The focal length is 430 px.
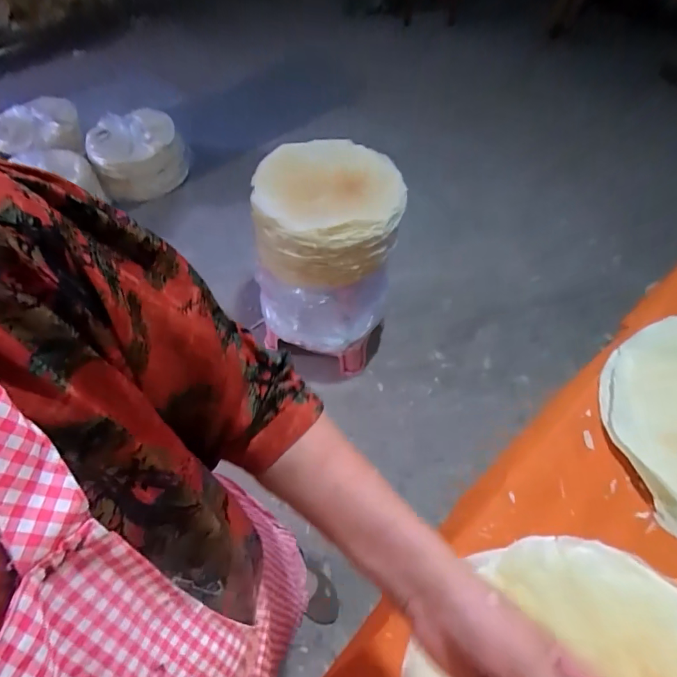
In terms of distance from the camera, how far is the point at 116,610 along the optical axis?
0.20 metres

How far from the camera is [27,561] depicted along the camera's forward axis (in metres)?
0.16

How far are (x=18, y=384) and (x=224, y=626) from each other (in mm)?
186

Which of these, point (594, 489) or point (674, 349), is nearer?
point (594, 489)

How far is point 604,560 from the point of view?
47.7cm

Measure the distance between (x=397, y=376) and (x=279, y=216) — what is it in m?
0.72

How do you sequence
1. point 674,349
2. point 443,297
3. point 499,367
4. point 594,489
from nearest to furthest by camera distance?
1. point 594,489
2. point 674,349
3. point 499,367
4. point 443,297

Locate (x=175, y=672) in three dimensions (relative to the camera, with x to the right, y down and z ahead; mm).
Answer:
(-87, 177, 226)

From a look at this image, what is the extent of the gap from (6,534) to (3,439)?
1.39 inches

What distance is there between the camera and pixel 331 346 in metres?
1.33

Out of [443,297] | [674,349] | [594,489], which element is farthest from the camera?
[443,297]

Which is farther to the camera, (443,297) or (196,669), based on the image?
(443,297)

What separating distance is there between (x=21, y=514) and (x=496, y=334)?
164.0 centimetres

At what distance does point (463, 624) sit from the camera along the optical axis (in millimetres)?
278

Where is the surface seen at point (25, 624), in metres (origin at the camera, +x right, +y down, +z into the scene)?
(-0.118, 0.108, 0.161)

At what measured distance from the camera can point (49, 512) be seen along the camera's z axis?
17.0cm

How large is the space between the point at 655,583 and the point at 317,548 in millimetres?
921

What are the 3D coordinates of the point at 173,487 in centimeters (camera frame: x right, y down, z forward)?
(-8.9, 8.0, 22.9)

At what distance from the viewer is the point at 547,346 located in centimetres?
157.2

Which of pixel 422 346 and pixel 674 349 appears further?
pixel 422 346

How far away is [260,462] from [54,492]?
0.646 ft

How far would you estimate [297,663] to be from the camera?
1.06m

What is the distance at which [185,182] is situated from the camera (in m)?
2.37
